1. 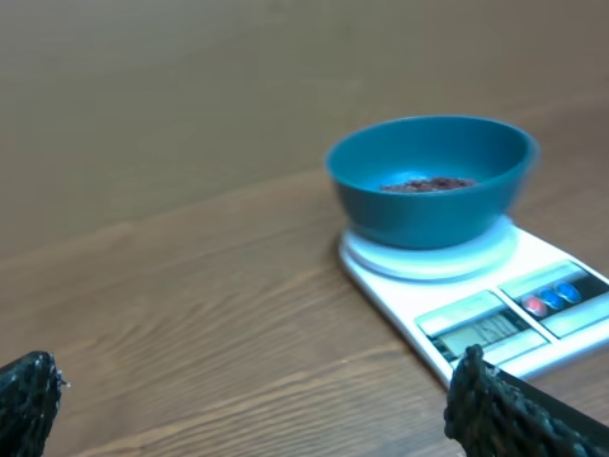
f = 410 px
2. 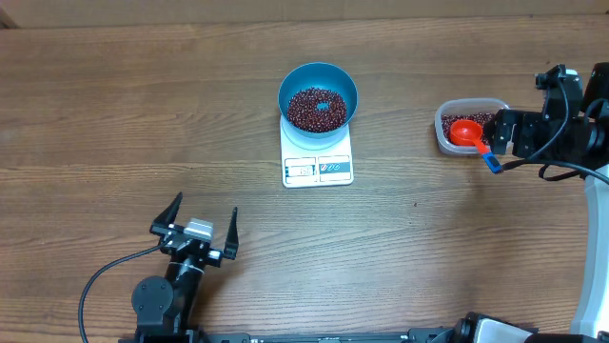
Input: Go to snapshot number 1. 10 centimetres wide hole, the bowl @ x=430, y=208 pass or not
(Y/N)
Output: N.
